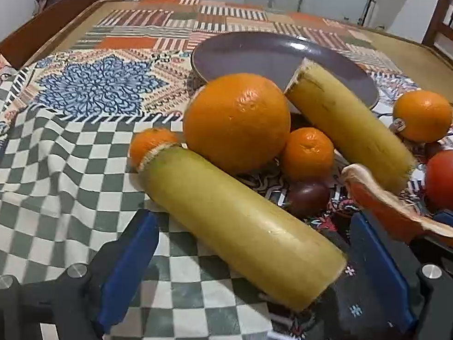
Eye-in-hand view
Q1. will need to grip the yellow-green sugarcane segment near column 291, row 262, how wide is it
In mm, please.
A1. approximately 35 millimeters

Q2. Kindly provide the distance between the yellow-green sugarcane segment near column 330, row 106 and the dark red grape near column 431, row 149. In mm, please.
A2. approximately 140 millimeters

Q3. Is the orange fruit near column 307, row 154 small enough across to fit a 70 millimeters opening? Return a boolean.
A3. true

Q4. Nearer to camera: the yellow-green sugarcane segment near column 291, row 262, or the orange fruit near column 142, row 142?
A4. the yellow-green sugarcane segment

